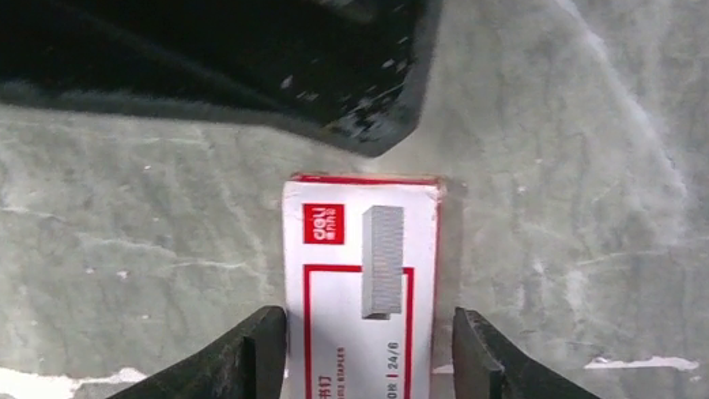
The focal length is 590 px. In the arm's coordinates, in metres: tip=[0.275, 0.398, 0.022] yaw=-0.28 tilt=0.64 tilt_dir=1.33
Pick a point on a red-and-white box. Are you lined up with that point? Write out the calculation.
Red-and-white box: pixel (361, 221)
Where the gripper would land, going straight down: (367, 320)
Gap right in the image ≈ -0.001 m
Gap up in the image ≈ 0.026 m
Image right, in the arm's axes = (cos(yaw), sin(yaw)) = (cos(-0.28), sin(-0.28)) = (0.961, -0.276)
Image up, in the arm's axes = (-sin(yaw), cos(yaw)) = (0.276, 0.961)
Move = gap right × image right + gap up × image up = -0.001 × (0.961, -0.276) + 0.026 × (0.276, 0.961) = (0.006, 0.025) m
Target = tip + move = (0.275, 0.398) + (0.006, 0.025) = (0.281, 0.423) m
Length of the move = √(0.006² + 0.025²) = 0.026 m
Lined up (within 0.02 m)? 0.026 ≥ 0.02, so no
